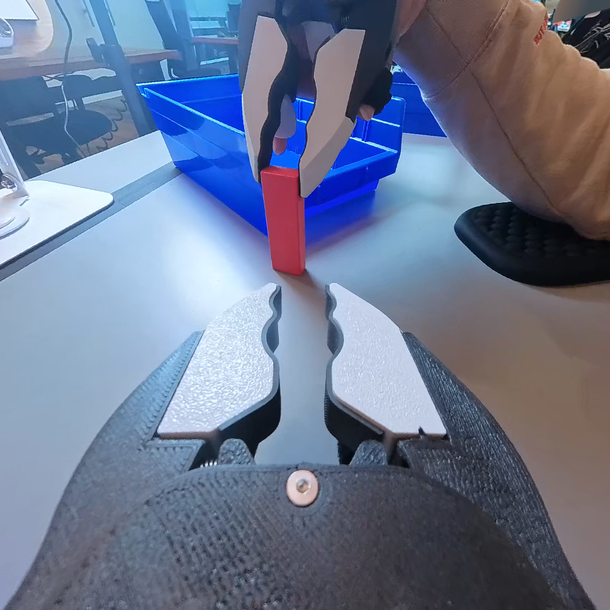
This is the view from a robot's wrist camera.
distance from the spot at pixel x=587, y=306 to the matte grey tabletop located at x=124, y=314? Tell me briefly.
Somewhere around 0.390 m.
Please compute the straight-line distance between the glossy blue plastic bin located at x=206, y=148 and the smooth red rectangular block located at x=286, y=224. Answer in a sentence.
That's roughly 0.159 m.
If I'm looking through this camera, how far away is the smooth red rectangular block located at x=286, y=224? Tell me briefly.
Estimated at 0.216 m.
